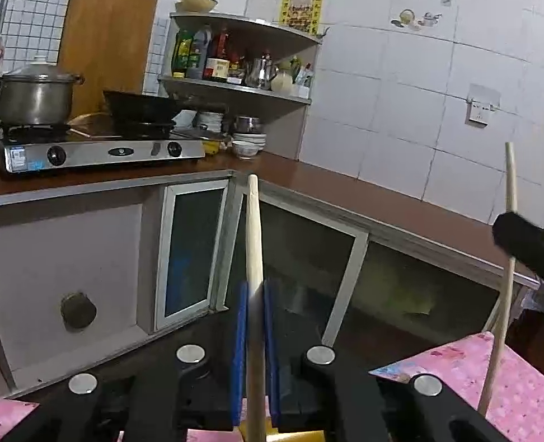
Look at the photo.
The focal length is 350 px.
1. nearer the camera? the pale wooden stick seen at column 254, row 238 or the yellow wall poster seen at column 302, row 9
The pale wooden stick
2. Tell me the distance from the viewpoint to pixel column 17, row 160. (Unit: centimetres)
65.8 centimeters
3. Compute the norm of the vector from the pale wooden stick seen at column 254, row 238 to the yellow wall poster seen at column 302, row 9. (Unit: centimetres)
183.0 centimeters
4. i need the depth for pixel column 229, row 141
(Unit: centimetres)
159.9 centimeters
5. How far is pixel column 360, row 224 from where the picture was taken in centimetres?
102.6 centimeters
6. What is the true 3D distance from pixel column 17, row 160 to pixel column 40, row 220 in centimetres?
17.4 centimeters
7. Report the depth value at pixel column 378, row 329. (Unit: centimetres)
110.4 centimeters
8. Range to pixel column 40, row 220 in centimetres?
75.8 centimeters
